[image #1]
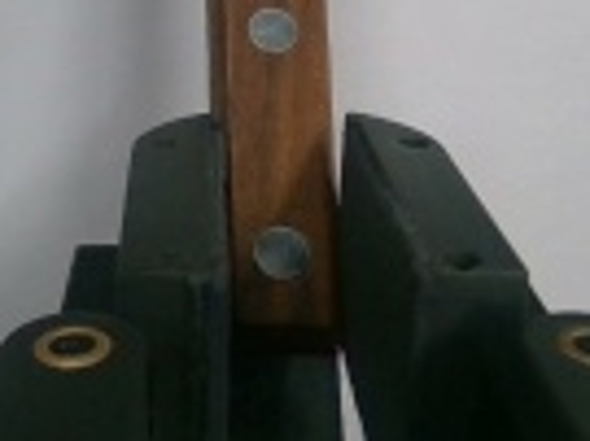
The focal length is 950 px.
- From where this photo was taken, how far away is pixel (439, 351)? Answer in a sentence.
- Pixel (439, 351) is at a depth of 7.4 cm.
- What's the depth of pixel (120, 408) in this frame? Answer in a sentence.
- Pixel (120, 408) is at a depth of 6.2 cm.
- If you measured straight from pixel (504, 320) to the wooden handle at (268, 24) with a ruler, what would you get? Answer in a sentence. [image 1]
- The segment joining pixel (504, 320) and the wooden handle at (268, 24) has a length of 4.0 cm.
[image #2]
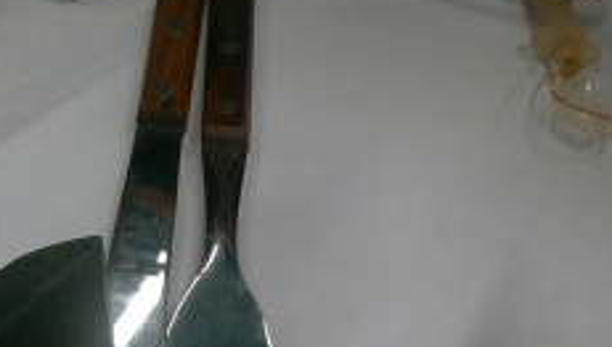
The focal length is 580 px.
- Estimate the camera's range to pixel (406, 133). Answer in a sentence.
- The z-distance from the camera to pixel (406, 133) is 18.1 cm.
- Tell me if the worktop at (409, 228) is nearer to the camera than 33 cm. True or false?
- true
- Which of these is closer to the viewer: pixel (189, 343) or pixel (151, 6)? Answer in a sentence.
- When pixel (189, 343) and pixel (151, 6) are compared by distance to the camera, the closer is pixel (189, 343).
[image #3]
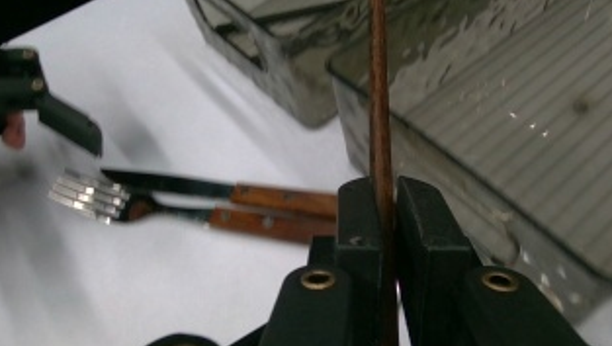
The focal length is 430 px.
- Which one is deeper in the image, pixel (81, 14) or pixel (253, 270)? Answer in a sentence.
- Between pixel (253, 270) and pixel (81, 14), the one lying at greater depth is pixel (81, 14).
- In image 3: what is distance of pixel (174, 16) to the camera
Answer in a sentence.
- Seen from the camera, pixel (174, 16) lies at a depth of 39.6 cm.
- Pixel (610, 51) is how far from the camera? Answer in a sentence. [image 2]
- The distance between the camera and pixel (610, 51) comes out to 22.5 cm.
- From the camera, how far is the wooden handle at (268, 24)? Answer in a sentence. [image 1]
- The depth at the wooden handle at (268, 24) is 9.7 cm.
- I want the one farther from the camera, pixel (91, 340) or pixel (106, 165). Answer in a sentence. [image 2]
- Of pixel (91, 340) and pixel (106, 165), the more remote from the camera is pixel (106, 165).
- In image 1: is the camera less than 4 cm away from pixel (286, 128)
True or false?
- false
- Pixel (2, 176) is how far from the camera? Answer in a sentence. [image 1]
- Relative to the camera, pixel (2, 176) sits at a depth of 13.8 cm.
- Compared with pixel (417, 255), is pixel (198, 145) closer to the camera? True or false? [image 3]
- false
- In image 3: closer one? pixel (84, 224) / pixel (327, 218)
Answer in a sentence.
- For pixel (84, 224) versus pixel (327, 218), closer to the camera is pixel (327, 218).
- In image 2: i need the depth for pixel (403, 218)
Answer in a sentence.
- The camera sees pixel (403, 218) at a depth of 15.9 cm.
